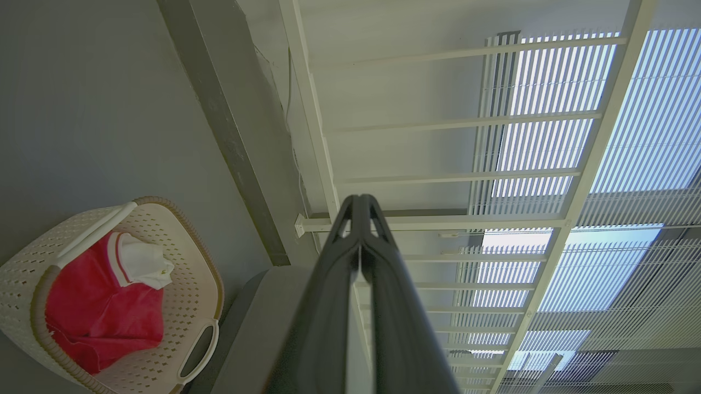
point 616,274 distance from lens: 1.183 m.
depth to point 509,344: 1.343 m.
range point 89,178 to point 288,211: 0.626 m.
